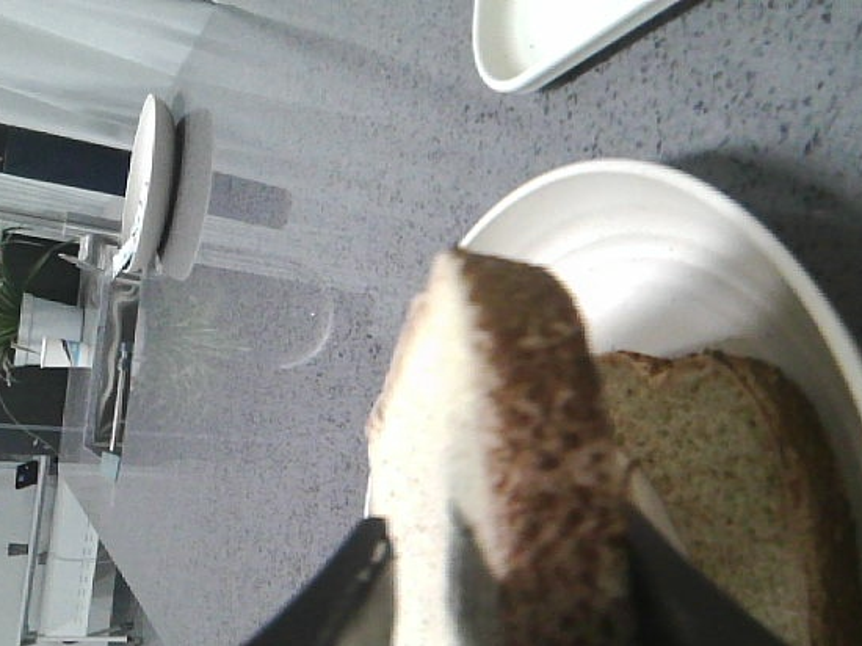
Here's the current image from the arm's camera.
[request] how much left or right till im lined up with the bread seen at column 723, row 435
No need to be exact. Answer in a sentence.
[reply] The arm's lateral step to align the jaws with the bread seen at column 723, row 435 is 4 centimetres right.
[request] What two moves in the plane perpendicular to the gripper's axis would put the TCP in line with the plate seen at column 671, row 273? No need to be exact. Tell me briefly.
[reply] It's 4 centimetres right and 3 centimetres up.
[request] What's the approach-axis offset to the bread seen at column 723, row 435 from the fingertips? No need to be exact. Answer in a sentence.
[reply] The approach depth from the fingertips to the bread seen at column 723, row 435 is about 3 centimetres.
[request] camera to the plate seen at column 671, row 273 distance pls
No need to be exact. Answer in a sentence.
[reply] The plate seen at column 671, row 273 sits 18 centimetres from the camera.
